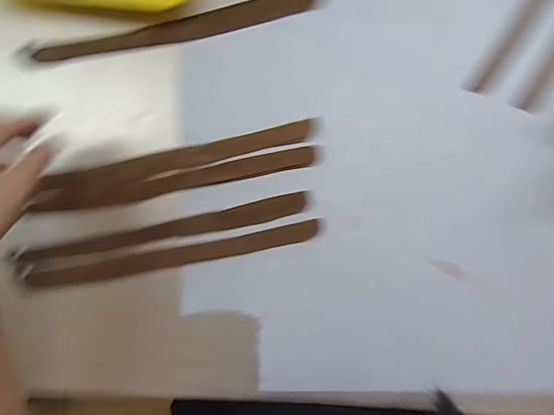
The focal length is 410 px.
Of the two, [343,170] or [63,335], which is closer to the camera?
[343,170]

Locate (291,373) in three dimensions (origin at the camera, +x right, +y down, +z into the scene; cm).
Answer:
(1.5, 16.4, 40.8)

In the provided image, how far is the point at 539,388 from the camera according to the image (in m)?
0.346

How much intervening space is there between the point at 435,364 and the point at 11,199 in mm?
401

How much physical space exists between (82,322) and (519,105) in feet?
1.627

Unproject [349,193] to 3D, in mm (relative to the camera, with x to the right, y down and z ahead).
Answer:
(74, -15, 411)

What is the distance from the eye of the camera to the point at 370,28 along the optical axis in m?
0.406

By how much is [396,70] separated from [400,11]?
0.205 ft

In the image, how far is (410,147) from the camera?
1.325 feet

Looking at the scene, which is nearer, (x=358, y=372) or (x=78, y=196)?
(x=358, y=372)

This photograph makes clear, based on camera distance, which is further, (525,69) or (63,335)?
(63,335)

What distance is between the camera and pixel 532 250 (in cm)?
37.1

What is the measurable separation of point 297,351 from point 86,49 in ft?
1.276

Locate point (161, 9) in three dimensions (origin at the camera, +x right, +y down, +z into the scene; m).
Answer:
(-0.111, -0.192, 0.407)

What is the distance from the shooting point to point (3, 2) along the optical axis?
1.533 ft

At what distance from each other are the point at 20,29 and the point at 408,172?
17.57 inches

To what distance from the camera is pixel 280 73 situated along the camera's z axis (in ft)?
1.362

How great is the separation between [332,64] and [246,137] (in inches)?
4.49

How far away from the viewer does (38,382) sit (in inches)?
17.75

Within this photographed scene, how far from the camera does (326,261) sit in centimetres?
41.1

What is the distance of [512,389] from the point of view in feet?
1.168
